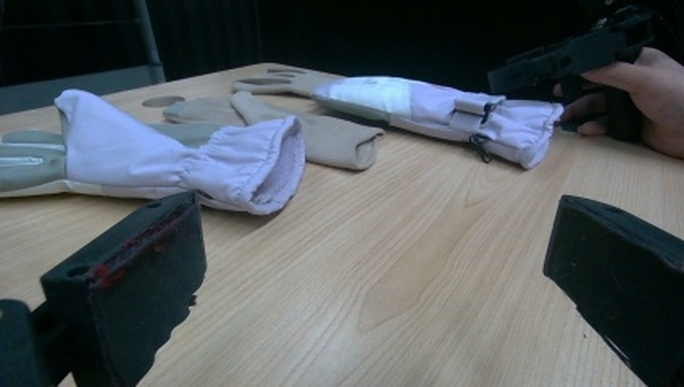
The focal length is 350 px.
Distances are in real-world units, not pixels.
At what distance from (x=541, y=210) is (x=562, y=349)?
4.51 inches

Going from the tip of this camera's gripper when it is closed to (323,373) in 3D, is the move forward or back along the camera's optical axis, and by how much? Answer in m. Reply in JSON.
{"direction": "forward", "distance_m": 0.025}

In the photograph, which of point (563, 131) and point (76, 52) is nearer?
point (563, 131)

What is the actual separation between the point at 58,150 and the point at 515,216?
1.040 feet

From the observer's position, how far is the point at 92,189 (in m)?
0.23

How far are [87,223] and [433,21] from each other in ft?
1.81

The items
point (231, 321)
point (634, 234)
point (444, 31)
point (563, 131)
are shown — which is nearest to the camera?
point (634, 234)

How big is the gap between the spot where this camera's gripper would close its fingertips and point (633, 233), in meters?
0.07

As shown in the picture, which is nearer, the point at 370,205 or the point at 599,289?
the point at 599,289

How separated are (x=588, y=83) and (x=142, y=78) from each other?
4.542 feet

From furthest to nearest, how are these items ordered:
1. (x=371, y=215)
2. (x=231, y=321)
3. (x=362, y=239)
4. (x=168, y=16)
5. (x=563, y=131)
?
(x=168, y=16) → (x=563, y=131) → (x=371, y=215) → (x=362, y=239) → (x=231, y=321)

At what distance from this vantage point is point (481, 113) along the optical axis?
0.30m

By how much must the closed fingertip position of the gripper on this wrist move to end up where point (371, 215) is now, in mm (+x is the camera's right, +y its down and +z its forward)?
(10, 7, 119)

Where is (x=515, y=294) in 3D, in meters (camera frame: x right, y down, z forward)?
(0.087, 0.051, 0.175)

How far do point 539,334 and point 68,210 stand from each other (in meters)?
0.29

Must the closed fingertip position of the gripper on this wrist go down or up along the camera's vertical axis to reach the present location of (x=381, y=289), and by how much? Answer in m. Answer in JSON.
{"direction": "down", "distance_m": 0.041}

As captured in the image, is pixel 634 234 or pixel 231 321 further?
pixel 231 321

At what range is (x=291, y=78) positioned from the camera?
0.48 metres

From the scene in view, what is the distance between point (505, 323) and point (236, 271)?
5.32 inches

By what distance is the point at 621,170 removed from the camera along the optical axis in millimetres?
294

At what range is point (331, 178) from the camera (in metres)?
0.27

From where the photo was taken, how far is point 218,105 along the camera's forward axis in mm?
375

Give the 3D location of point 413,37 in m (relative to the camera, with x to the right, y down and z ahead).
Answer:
(0.122, -0.267, 0.596)

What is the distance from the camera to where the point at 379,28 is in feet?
2.07

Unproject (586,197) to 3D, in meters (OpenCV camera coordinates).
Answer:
(0.180, 0.003, 0.256)

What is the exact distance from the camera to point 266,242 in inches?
8.14

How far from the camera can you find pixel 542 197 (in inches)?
10.05
